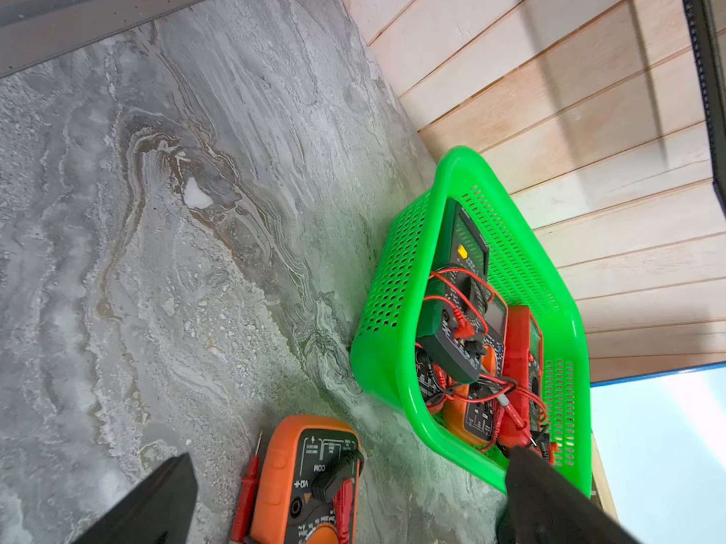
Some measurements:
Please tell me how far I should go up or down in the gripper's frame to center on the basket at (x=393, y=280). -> down: 41 millimeters
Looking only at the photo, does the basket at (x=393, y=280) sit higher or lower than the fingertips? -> higher
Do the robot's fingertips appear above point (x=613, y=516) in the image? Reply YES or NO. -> YES
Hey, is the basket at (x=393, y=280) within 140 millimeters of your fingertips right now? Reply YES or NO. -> NO
